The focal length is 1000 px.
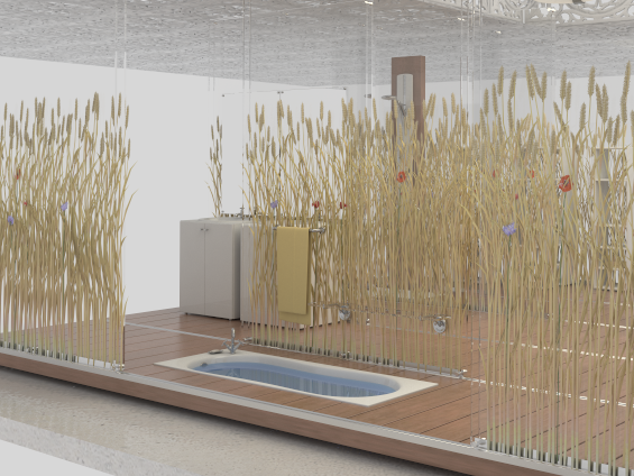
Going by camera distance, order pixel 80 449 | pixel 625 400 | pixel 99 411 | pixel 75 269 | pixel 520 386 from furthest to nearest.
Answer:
pixel 75 269
pixel 99 411
pixel 80 449
pixel 520 386
pixel 625 400

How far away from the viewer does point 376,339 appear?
6.44 metres

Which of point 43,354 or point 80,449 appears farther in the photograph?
point 43,354

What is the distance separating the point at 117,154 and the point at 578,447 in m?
3.32

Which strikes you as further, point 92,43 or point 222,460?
point 92,43

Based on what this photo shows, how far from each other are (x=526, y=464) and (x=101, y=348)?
2.89 m

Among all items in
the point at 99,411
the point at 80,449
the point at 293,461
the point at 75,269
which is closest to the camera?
the point at 293,461

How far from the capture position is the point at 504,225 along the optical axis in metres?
4.41

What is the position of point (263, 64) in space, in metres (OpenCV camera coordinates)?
(-0.38, -1.22, 6.93)

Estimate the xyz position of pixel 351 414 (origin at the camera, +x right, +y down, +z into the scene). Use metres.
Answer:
(0.18, 0.90, 5.20)

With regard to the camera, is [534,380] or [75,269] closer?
[534,380]

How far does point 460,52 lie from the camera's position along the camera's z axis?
5.92 metres

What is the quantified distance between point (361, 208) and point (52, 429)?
233 centimetres

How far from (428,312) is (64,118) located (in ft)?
8.61

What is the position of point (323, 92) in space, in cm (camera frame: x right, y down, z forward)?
(4, -97, 660)

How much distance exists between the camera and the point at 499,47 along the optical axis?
4.37 meters

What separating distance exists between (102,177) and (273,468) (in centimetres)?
226

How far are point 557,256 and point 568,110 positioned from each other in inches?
24.4

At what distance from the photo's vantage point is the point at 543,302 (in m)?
4.32

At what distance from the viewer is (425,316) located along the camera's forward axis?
19.6 ft

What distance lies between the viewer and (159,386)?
19.5 feet

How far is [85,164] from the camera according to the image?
20.5 feet

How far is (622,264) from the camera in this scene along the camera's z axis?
4.09m
